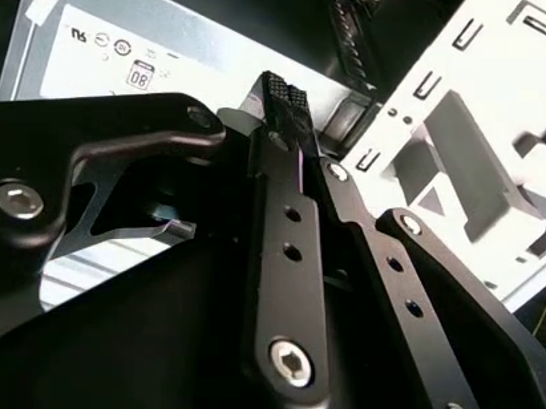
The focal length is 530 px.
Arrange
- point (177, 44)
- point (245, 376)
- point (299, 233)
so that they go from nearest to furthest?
1. point (245, 376)
2. point (299, 233)
3. point (177, 44)

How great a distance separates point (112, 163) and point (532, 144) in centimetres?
37.5

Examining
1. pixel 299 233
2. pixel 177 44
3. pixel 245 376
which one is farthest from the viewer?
pixel 177 44

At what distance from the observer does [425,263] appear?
0.118 meters

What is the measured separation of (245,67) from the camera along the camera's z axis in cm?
20.1

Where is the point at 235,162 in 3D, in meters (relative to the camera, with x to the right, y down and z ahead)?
(-0.009, -0.010, 0.120)

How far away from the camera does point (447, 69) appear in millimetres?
187

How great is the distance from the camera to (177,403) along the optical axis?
0.064m

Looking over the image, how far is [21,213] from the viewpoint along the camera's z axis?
7.0cm

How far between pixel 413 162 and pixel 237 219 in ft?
1.042

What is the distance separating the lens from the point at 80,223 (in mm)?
94

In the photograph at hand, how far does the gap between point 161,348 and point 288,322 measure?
0.68 inches

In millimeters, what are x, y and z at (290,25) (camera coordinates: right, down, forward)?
(8, -80, 230)

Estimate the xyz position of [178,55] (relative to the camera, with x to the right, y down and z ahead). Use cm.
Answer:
(-3.6, -5.8, 19.7)

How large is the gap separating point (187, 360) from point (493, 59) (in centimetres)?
35.3

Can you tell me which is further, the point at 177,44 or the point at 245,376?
the point at 177,44

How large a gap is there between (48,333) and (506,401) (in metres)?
0.079

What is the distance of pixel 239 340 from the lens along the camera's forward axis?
0.067 metres

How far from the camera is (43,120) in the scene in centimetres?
8.8

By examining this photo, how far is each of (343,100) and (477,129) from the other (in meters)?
0.162

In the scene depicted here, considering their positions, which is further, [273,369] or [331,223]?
[331,223]

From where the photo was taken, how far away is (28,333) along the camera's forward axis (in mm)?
62

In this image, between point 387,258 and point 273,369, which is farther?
point 387,258
